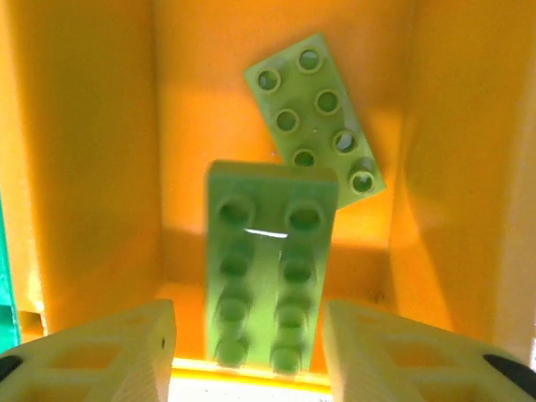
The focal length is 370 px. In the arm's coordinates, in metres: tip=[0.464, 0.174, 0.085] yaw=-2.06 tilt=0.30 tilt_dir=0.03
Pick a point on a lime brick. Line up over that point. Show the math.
Lime brick: at (270, 262)
Where the gripper would land: (253, 297)
Error right in the picture ~ 0.005 m
Error up in the picture ~ 0.010 m
Picture right, in the arm's axes = (cos(yaw), sin(yaw)) = (cos(-2.06), sin(-2.06)) = (-0.470, -0.883)
Picture up, in the arm's axes = (-sin(yaw), cos(yaw)) = (0.883, -0.470)
Move = error right * picture right + error up * picture up = 0.005 * (-0.470, -0.883) + 0.010 * (0.883, -0.470) = (0.006, -0.009) m
New position = tip + move = (0.464, 0.174) + (0.006, -0.009) = (0.470, 0.165) m
Distance to move = sqrt(0.006**2 + (-0.009)**2) = 0.011 m
Already lined up (within 0.02 m)? 0.011 < 0.02, so yes
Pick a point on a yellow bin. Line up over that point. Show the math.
Yellow bin: at (83, 140)
Where the gripper would land: (253, 297)
Error right in the picture ~ -0.047 m
Error up in the picture ~ 0.044 m
Picture right, in the arm's axes = (cos(yaw), sin(yaw)) = (cos(-2.06), sin(-2.06)) = (-0.470, -0.883)
Picture up, in the arm's axes = (-sin(yaw), cos(yaw)) = (0.883, -0.470)
Move = error right * picture right + error up * picture up = -0.047 * (-0.470, -0.883) + 0.044 * (0.883, -0.470) = (0.061, 0.021) m
New position = tip + move = (0.464, 0.174) + (0.061, 0.021) = (0.525, 0.195) m
Distance to move = sqrt(0.061**2 + 0.021**2) = 0.065 m
Already lined up (within 0.02 m)? 0.065 >= 0.02, so no
